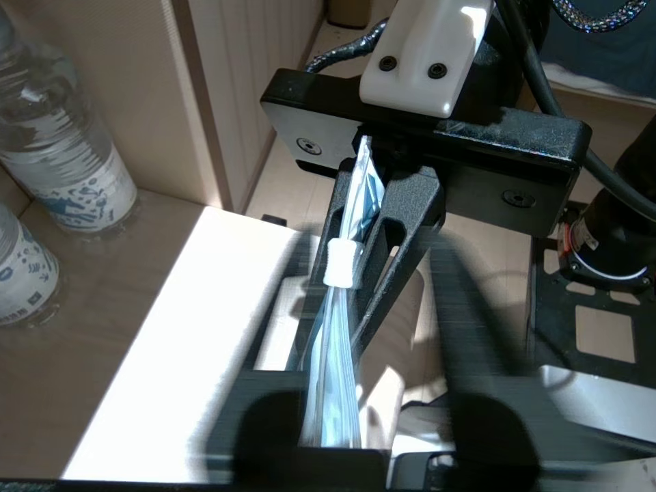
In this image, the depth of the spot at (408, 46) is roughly 15.3 cm.
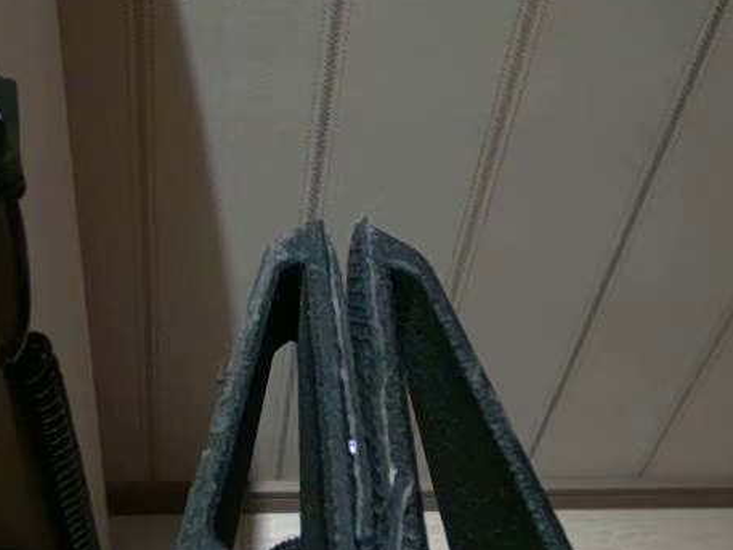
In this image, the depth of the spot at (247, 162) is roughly 79.4 cm.
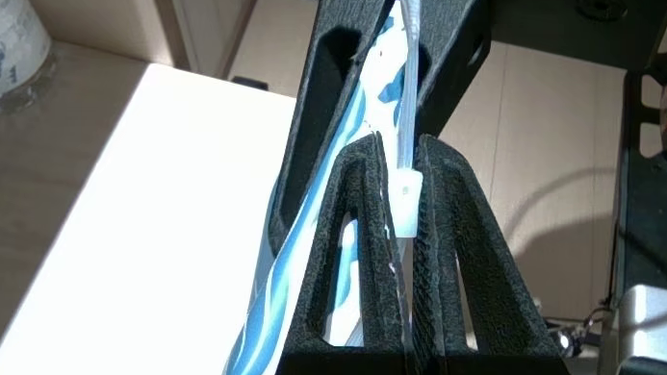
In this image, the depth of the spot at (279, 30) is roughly 149.4 cm.
